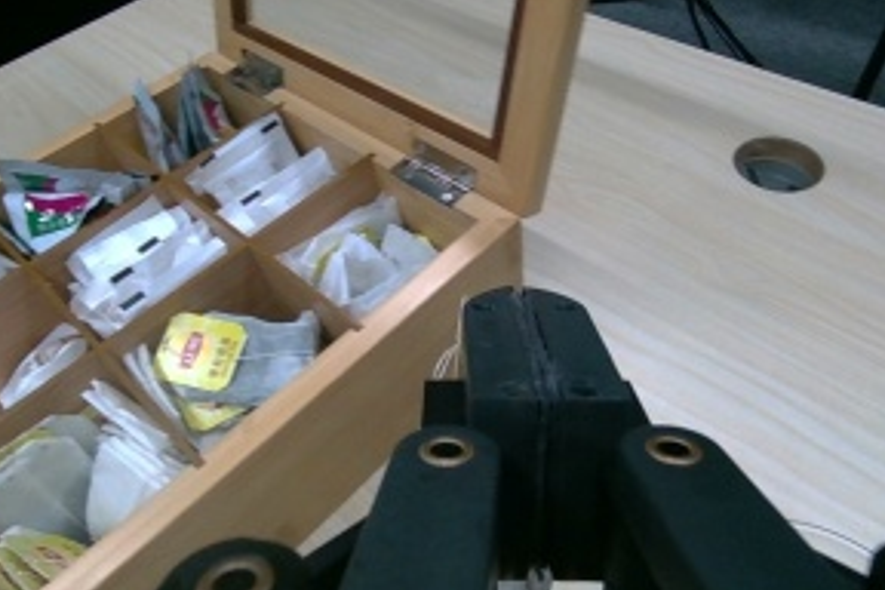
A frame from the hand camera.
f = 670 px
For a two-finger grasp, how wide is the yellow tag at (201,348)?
3.2 cm wide.
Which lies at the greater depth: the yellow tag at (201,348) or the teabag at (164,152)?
It would be the teabag.
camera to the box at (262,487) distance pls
22.9 cm.
